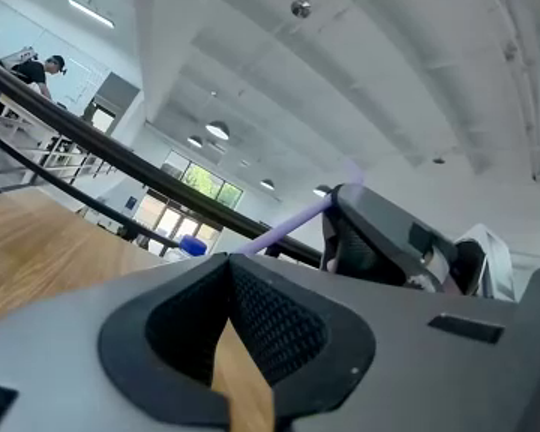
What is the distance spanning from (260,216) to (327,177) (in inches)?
101.53

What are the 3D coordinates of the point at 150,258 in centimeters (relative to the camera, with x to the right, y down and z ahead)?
(-38.6, 15.9, 70.7)

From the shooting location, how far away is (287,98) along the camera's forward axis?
454.0 centimetres

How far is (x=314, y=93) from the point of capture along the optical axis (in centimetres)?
410.8

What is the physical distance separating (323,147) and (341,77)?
8.862 ft

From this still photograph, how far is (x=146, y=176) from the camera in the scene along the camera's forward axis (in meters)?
0.80

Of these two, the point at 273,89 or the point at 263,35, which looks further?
the point at 273,89

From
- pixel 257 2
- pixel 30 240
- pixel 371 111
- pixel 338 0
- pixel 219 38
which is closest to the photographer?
pixel 30 240

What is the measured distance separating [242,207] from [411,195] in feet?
14.96

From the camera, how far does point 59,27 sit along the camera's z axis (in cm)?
262.6

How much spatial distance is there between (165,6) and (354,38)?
2625 millimetres

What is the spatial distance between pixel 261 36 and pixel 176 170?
4191mm

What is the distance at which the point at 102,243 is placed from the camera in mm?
560

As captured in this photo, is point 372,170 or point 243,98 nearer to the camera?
point 243,98

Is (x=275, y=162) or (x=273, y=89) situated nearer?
(x=273, y=89)

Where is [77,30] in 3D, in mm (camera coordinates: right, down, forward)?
(-4498, -4135, 2897)

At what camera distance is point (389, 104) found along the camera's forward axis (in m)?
3.70

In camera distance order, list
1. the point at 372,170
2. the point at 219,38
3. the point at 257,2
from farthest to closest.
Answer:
1. the point at 372,170
2. the point at 219,38
3. the point at 257,2

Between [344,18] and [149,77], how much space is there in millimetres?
3206

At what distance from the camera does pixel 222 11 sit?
2.64m

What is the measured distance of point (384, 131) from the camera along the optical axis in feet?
14.86

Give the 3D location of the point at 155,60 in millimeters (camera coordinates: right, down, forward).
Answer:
(-1617, -2178, 2439)

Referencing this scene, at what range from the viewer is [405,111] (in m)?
3.71
